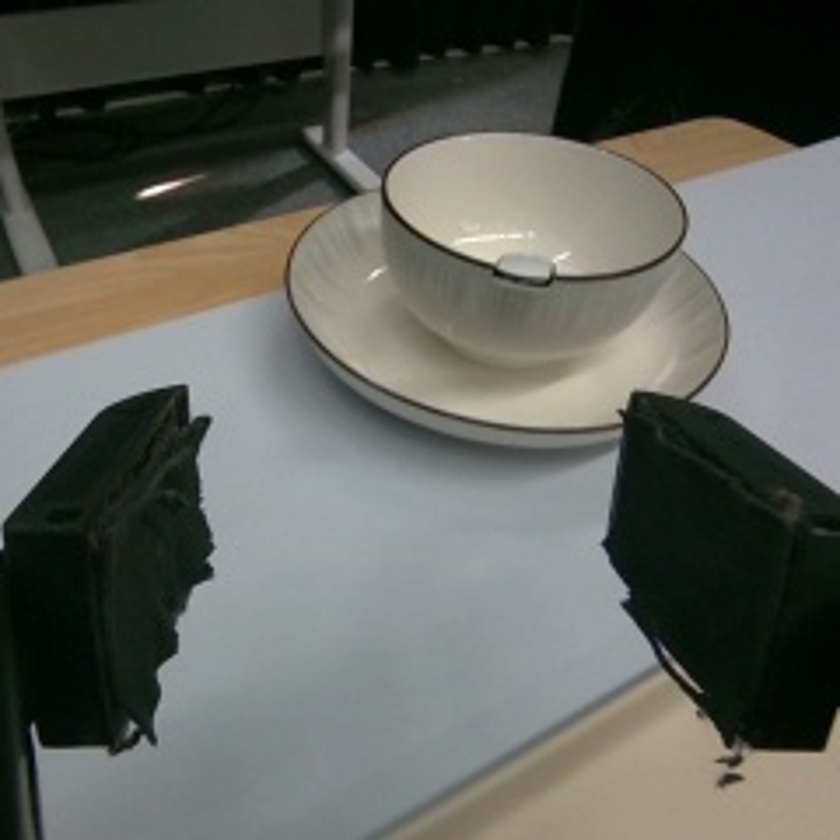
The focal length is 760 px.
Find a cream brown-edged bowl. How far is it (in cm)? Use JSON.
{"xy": [533, 225], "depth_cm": 33.4}
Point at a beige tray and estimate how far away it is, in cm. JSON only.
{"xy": [610, 778], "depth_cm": 19.7}
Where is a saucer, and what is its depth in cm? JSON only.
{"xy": [551, 407], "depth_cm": 29.5}
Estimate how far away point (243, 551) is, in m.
0.251
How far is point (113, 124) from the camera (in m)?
1.984
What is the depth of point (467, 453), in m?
0.287
